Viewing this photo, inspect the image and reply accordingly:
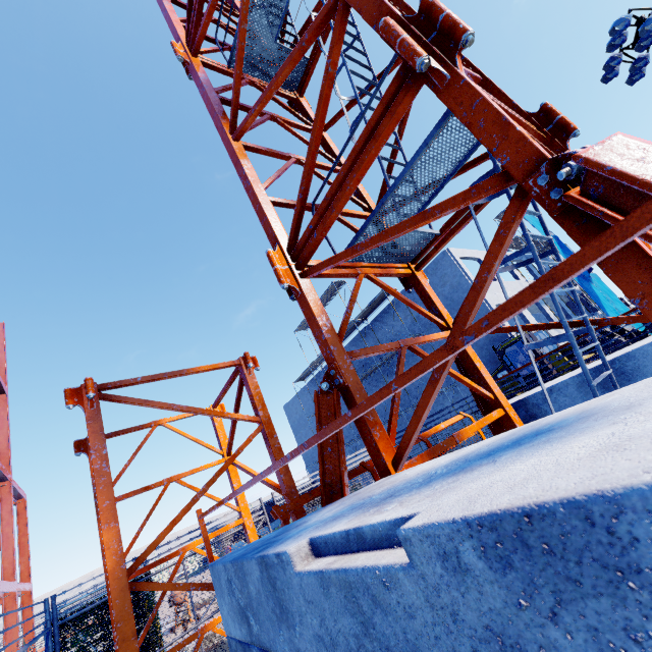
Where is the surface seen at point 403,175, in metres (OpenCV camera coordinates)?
(0.83, -1.59, 3.46)

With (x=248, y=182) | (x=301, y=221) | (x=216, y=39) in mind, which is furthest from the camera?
(x=216, y=39)

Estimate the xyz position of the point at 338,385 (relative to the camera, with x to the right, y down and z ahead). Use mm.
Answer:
(131, 611, 3342)

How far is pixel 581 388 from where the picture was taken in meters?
3.92

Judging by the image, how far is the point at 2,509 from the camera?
13.2m

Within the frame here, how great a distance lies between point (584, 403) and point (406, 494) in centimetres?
101

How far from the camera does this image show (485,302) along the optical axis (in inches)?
797

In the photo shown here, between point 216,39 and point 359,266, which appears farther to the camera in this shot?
point 216,39

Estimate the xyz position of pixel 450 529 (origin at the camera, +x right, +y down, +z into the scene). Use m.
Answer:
(0.33, 0.55, 0.88)

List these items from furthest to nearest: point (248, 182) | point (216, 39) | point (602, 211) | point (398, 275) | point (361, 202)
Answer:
1. point (216, 39)
2. point (361, 202)
3. point (398, 275)
4. point (248, 182)
5. point (602, 211)

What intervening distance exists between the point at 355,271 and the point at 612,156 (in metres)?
3.21

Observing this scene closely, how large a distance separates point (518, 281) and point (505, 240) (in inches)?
1047

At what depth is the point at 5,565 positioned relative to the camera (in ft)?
40.8

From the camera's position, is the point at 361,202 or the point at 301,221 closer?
the point at 301,221

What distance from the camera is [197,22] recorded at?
544 centimetres

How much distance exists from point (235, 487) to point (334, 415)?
483 centimetres

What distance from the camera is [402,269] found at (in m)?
5.22

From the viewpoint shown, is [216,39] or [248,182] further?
[216,39]

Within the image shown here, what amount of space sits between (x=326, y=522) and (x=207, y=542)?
5.60 feet

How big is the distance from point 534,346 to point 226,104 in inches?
235

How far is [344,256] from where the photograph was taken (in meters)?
3.19

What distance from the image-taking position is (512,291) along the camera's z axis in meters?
23.1

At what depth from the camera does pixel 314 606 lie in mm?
1479
